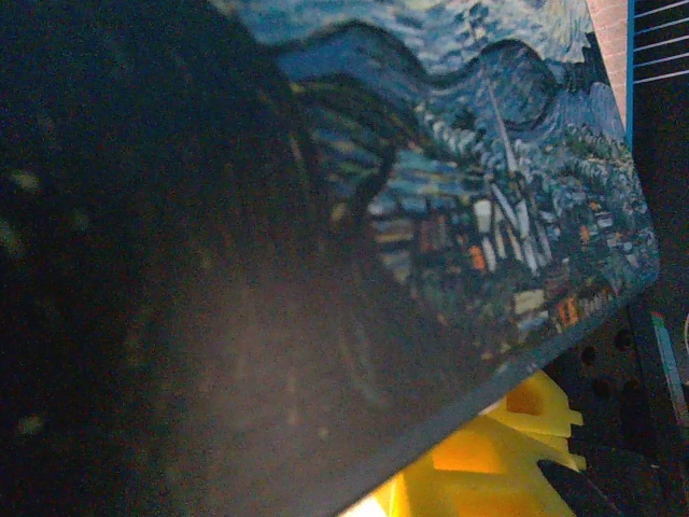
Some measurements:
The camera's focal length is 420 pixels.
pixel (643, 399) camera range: 107 mm
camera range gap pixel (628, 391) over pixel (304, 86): 58 mm
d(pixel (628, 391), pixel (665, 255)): 528 mm
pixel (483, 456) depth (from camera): 63 mm
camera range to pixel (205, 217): 44 mm
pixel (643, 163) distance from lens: 519 mm
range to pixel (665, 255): 523 mm
